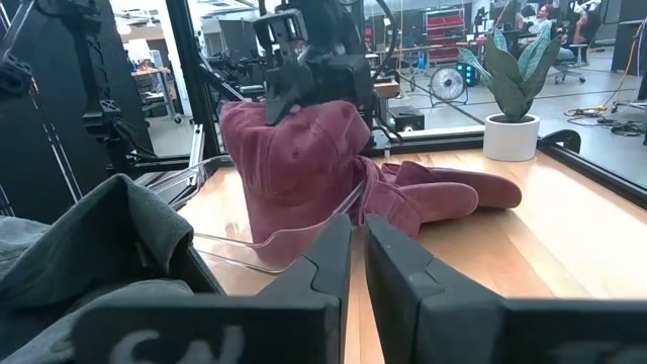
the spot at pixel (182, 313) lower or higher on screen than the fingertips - lower
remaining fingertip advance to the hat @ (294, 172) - 20 cm
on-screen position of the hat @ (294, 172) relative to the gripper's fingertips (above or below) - above
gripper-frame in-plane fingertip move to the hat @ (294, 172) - 4 cm left, 5 cm down
